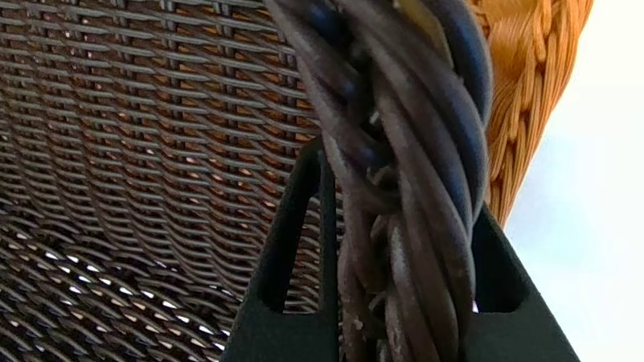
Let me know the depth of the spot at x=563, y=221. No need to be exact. 28 centimetres
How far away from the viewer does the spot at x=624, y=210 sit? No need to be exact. 26 centimetres
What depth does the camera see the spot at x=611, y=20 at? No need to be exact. 24 centimetres
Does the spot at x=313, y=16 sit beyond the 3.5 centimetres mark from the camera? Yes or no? yes
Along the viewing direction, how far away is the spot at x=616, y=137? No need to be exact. 25 centimetres
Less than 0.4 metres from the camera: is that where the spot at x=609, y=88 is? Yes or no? yes
